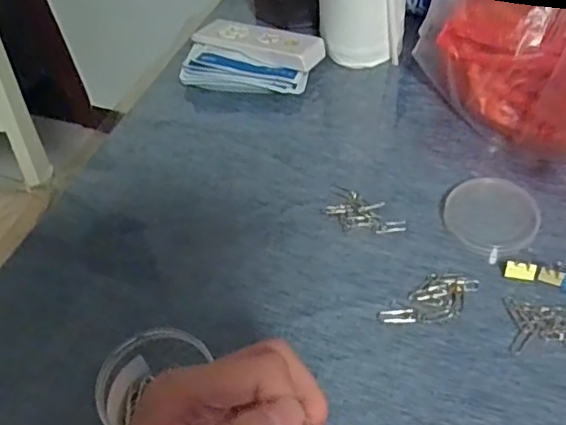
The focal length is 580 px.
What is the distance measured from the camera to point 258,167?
1.662 feet

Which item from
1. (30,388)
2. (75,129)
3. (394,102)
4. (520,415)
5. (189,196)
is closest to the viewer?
(520,415)

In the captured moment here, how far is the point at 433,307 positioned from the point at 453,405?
0.069 meters

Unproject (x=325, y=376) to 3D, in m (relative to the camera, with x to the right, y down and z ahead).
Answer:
(0.028, 0.106, 0.372)

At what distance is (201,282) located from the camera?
432 mm

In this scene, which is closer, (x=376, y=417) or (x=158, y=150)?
(x=376, y=417)

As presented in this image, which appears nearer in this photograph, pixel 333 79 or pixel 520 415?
pixel 520 415

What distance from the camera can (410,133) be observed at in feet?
1.700

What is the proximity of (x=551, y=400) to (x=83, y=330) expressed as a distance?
0.314 m

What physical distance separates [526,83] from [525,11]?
2.18 inches

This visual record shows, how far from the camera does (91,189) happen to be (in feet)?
1.614

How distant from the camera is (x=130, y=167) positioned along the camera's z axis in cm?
51.6

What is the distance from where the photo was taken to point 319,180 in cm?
48.4

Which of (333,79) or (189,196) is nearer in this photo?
(189,196)

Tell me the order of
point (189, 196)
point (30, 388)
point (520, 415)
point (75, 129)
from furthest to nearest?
point (75, 129) → point (189, 196) → point (30, 388) → point (520, 415)

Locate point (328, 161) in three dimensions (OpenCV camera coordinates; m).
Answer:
(0.039, -0.044, 0.498)

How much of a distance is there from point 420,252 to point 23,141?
28.31 inches

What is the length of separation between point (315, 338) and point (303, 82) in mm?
267

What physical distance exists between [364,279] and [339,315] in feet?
0.115

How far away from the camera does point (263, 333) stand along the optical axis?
15.68 inches

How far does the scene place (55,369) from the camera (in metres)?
0.396

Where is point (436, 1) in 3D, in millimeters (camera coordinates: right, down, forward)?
(139, -192, 524)

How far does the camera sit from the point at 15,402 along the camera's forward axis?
384 millimetres
